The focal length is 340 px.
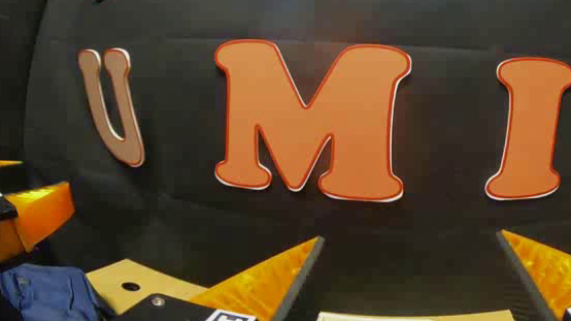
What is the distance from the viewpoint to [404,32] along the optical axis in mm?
511

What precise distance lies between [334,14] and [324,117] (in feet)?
0.695

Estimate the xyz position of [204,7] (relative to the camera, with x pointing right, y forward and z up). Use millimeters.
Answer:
(-193, 625, 340)

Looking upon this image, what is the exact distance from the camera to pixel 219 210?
723 millimetres

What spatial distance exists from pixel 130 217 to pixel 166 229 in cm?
15.1

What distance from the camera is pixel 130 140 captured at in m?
0.714

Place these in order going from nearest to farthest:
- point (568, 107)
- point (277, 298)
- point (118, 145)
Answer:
point (277, 298)
point (568, 107)
point (118, 145)

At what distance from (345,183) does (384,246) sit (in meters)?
0.174

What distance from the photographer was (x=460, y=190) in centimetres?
54.4

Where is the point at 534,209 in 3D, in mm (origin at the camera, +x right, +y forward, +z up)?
(455, 506, -133)

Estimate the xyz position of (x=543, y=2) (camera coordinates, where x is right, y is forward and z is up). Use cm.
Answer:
(47.1, 41.8, 32.7)

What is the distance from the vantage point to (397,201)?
58.8cm

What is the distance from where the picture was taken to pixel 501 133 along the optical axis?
49.3 centimetres

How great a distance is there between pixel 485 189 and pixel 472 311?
393 mm

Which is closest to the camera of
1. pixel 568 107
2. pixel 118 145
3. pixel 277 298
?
pixel 277 298

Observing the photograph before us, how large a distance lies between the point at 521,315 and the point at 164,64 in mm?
730

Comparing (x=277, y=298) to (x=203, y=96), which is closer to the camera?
(x=277, y=298)

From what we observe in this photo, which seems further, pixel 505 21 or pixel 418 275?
pixel 418 275

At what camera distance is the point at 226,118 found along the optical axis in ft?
2.107

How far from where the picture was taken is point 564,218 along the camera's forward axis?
1.601 ft

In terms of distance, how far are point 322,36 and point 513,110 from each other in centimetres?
37.9

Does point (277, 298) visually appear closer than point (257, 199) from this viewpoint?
Yes

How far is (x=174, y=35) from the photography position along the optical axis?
649mm
